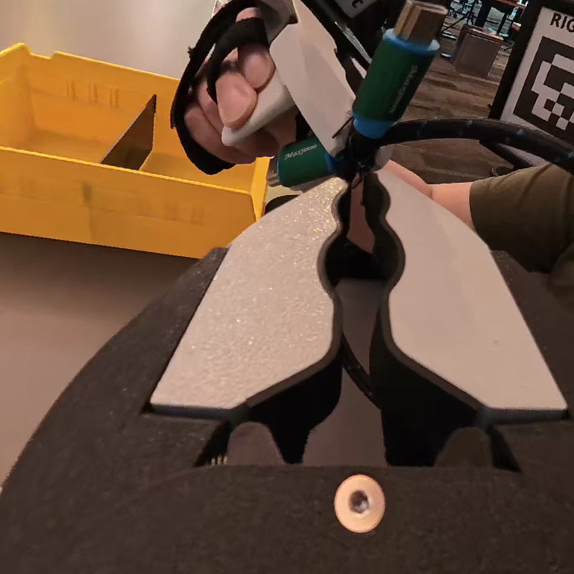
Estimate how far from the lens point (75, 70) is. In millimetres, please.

~504 mm

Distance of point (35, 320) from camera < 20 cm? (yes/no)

no

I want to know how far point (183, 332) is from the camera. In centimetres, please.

~8.2 cm

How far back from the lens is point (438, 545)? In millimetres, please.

~50 mm

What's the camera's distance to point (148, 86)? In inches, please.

~20.2 in

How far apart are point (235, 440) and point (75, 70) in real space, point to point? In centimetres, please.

~56.9 cm

